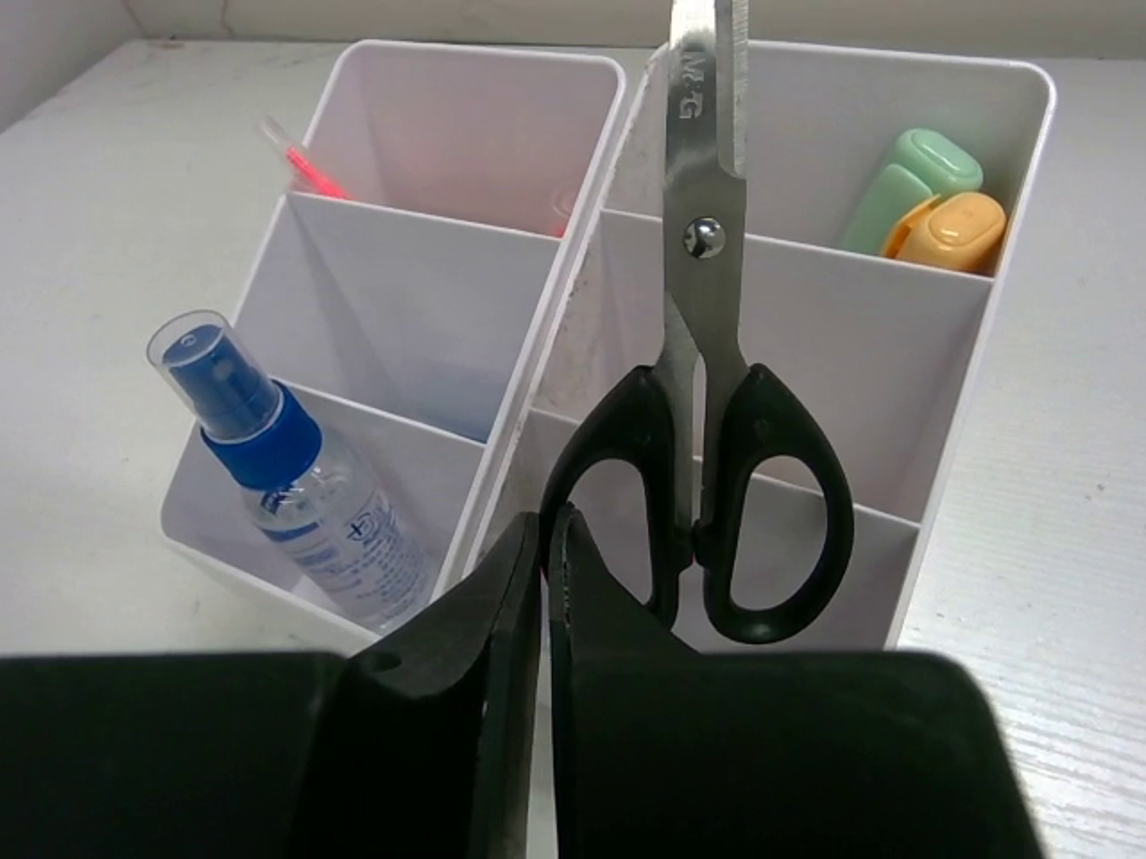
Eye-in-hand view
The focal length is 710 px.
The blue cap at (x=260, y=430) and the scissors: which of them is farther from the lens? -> The blue cap is the more distant one.
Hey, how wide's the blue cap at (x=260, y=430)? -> 18mm, roughly.
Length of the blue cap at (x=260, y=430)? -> It's about 43mm long.
